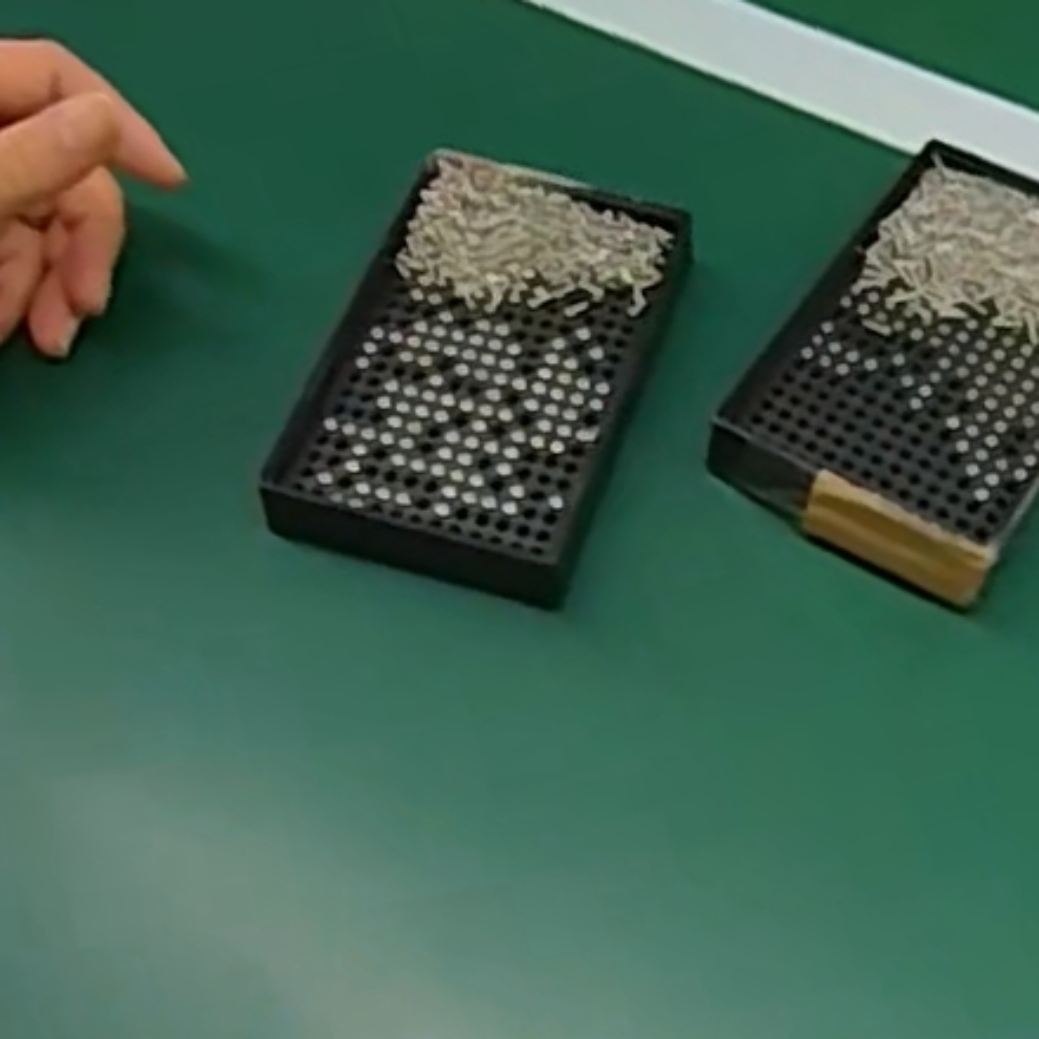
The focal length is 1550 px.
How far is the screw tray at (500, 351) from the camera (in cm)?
46.4
